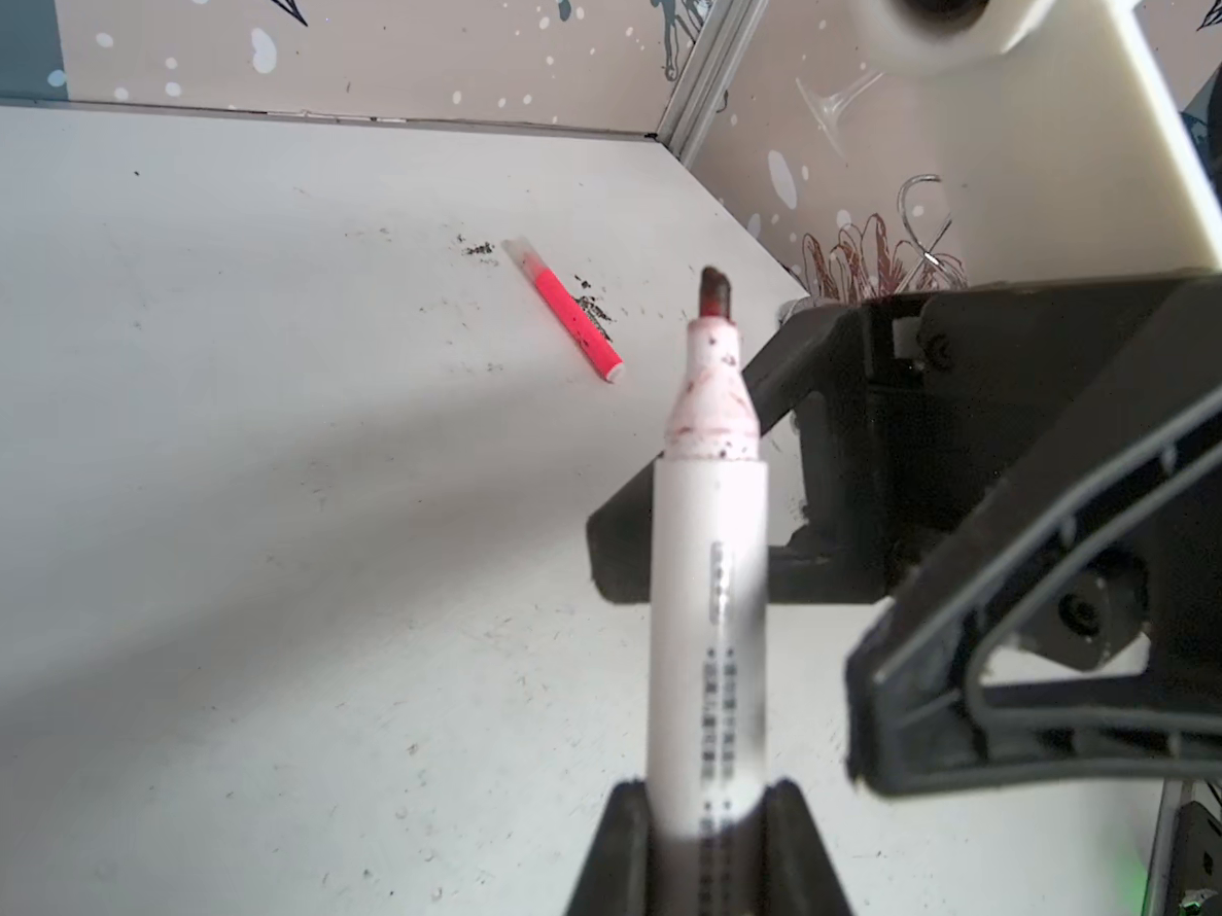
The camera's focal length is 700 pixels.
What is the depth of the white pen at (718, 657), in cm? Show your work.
Real size ≈ 1.4 cm
Opposite edges: (650, 657), (762, 658)
Size in the image = √((762 - 650)² + (658 - 657)²) = 112 px
Depth = focal length × real size / size in the image = 700 × 1.4 / 112 = 8.7 cm
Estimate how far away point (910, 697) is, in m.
0.072
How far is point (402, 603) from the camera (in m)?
0.307
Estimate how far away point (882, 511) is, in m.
0.163
